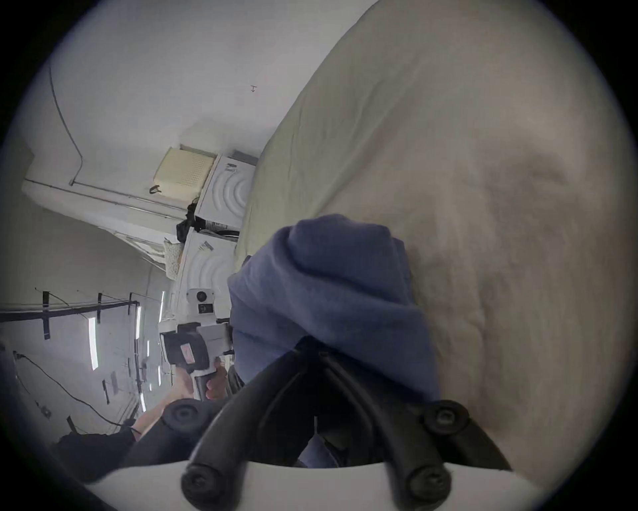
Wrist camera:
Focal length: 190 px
distance from camera to pixel (256,165) in inches? Number only.
53.6
Estimate depth: pixel (396,221). [inches] Number only.
4.0
Pick the nearer of pixel (354,137) and pixel (189,169).
pixel (354,137)
Distance from camera to pixel (184,183): does it exceed 90 inches? Write 1 for yes and 0 for no.
0
If you measured from the camera, would pixel (327,322) or pixel (227,232) be closer?
pixel (327,322)
